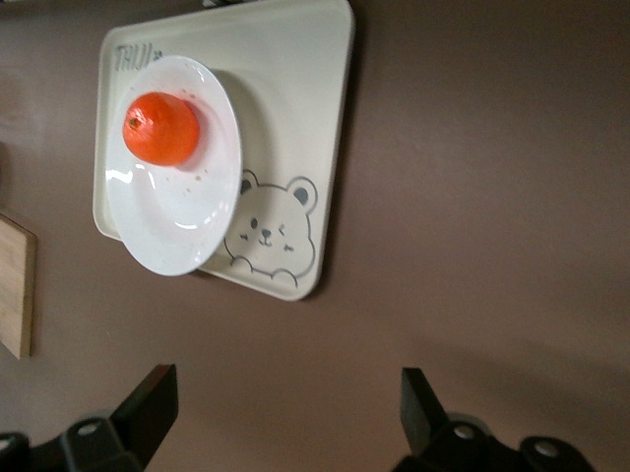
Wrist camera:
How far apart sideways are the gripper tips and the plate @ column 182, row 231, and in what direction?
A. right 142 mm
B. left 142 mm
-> B.
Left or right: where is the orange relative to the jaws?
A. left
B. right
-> A.
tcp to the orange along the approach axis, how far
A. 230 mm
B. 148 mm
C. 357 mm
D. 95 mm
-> A.
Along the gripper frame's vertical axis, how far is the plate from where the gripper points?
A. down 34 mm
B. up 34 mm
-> B.
